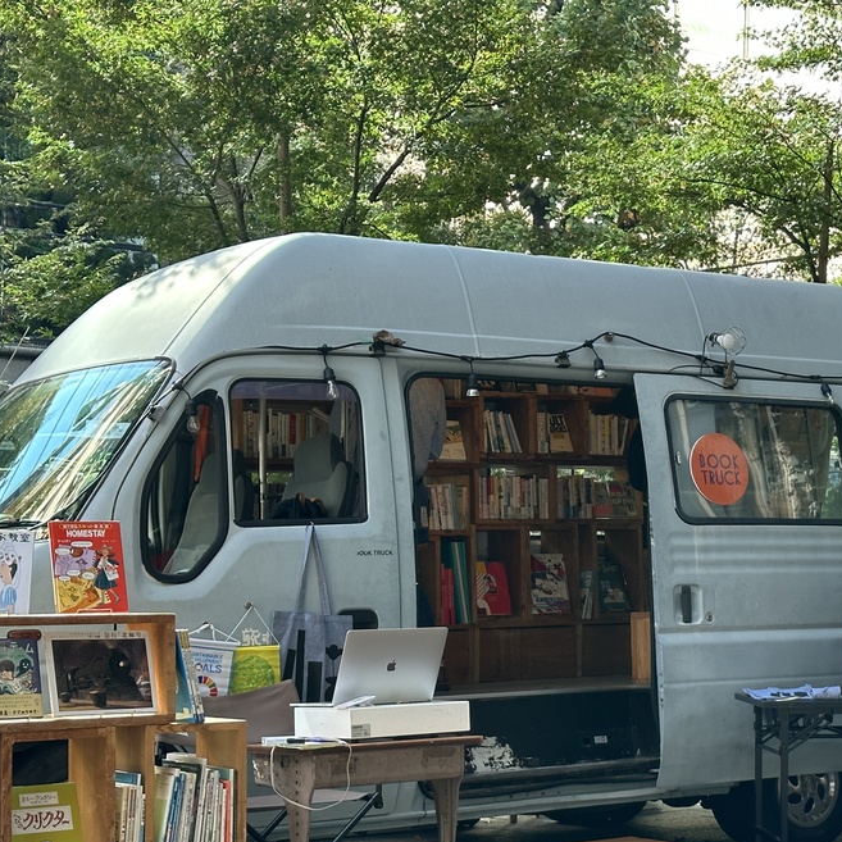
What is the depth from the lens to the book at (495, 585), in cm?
1104.7
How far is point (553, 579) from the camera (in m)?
11.375
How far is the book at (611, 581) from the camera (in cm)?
1158.6
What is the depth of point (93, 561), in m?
6.449
